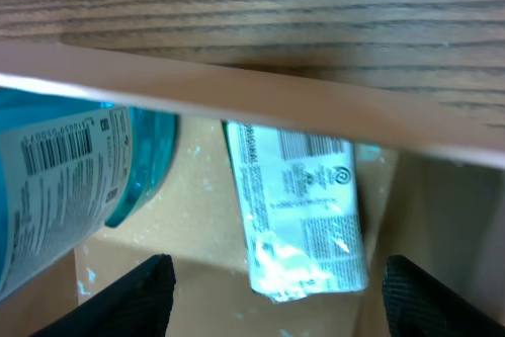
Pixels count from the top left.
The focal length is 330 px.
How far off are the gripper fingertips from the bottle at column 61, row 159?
It's 0.072 m.
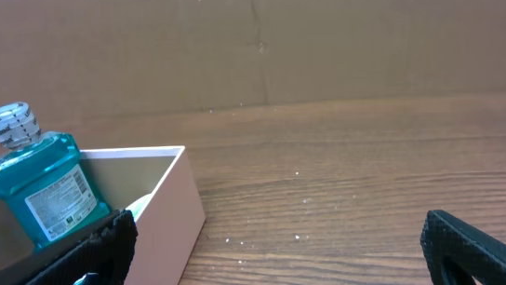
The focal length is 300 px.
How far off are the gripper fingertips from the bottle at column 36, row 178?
It's 0.290 m.
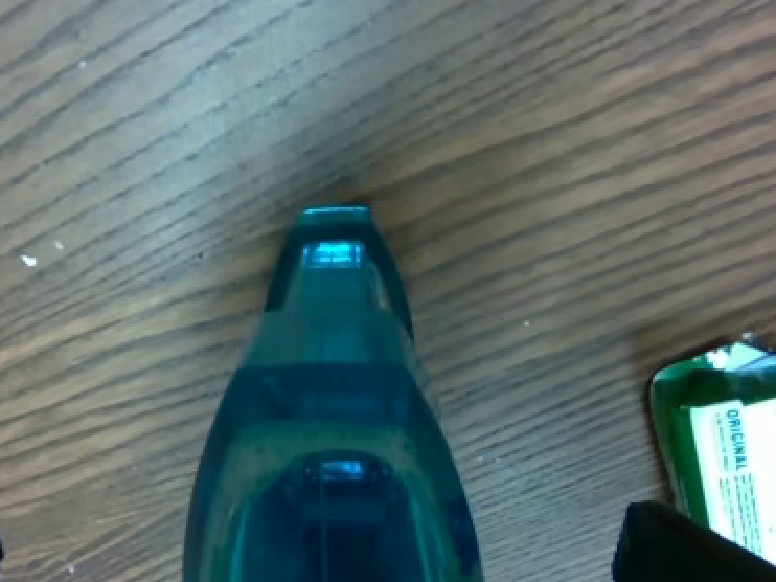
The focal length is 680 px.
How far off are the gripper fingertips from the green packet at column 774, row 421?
It's 0.159 m.
